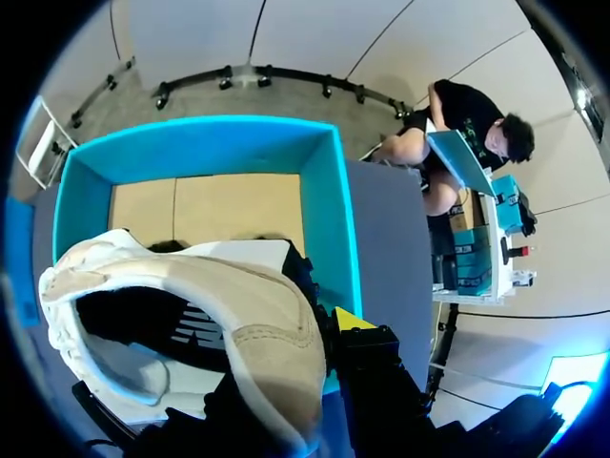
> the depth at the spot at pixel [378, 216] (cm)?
39.5 centimetres
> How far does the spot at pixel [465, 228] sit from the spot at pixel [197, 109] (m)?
1.926 metres
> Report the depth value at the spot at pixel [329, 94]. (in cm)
136.2 centimetres
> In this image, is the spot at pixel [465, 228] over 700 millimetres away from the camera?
yes
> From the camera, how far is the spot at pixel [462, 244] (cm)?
104.7 centimetres
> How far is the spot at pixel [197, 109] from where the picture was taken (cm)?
98.7 centimetres
